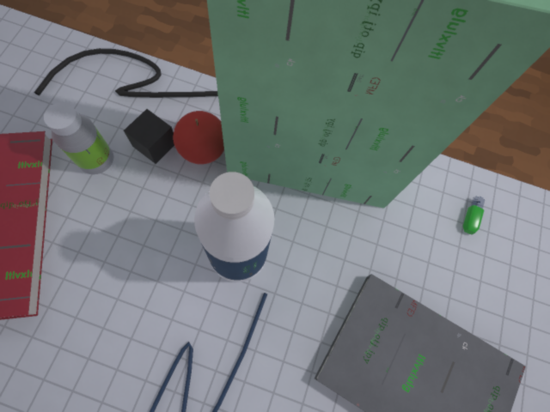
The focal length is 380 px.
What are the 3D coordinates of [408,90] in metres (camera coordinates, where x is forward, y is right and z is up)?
(0.264, 0.092, 0.079)

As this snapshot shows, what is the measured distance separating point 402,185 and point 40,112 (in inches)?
17.29

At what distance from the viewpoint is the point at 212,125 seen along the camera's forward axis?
425mm

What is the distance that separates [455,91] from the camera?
25.5 centimetres

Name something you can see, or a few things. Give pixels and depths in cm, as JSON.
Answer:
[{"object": "plug", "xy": [473, 215], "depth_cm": 45.2}, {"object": "bottle", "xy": [235, 229], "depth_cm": 27.7}, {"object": "block", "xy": [150, 136], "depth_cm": 43.3}]

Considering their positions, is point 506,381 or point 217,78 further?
point 506,381

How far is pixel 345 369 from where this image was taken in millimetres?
383

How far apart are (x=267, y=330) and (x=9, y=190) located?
0.320 metres

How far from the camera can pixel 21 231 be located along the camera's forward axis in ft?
1.332

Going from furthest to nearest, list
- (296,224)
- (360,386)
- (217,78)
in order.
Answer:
(296,224), (360,386), (217,78)

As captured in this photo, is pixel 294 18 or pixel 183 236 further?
pixel 183 236

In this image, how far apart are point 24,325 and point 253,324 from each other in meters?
0.235

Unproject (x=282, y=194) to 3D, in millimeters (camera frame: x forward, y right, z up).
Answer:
(461, 9, 14)

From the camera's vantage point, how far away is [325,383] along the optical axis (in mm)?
377

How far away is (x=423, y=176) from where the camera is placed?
0.482m

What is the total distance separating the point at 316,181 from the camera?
431mm

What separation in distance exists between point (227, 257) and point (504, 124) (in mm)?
1397

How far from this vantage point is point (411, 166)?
14.07 inches
